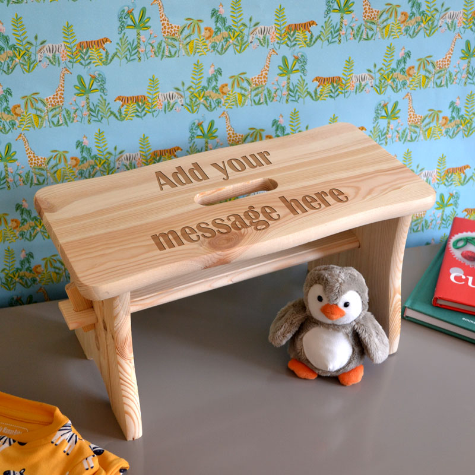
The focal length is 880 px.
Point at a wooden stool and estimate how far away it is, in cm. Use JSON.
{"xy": [225, 233], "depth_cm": 88.1}
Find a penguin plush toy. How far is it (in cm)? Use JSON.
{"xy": [331, 327], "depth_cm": 99.2}
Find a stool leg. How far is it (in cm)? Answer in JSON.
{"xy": [119, 362], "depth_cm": 89.7}
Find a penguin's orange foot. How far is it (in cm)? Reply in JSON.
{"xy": [301, 370], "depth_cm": 102.0}
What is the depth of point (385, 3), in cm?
106.2
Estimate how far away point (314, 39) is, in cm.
106.2
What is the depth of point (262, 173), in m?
0.97
